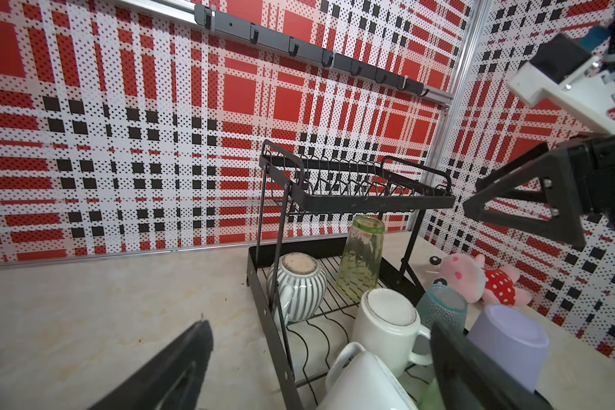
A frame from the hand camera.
[INFO] claw tip to the white mug at [387, 329] distance: 236 mm.
